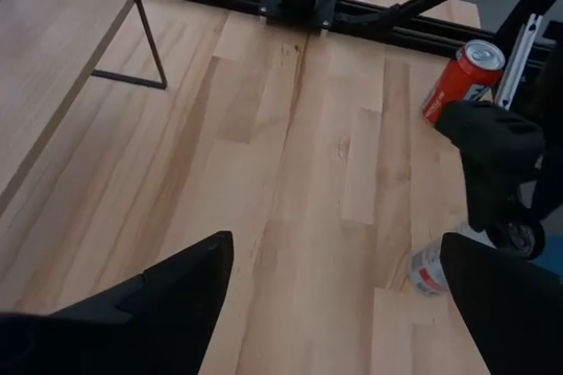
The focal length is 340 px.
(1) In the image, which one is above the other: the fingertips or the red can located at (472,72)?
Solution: the red can located at (472,72)
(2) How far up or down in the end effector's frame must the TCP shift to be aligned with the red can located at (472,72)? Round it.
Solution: 5 cm up
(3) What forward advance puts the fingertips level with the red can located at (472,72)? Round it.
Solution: 36 cm
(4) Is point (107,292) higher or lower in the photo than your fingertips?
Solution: lower
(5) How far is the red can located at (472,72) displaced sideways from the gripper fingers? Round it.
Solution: 20 cm to the right
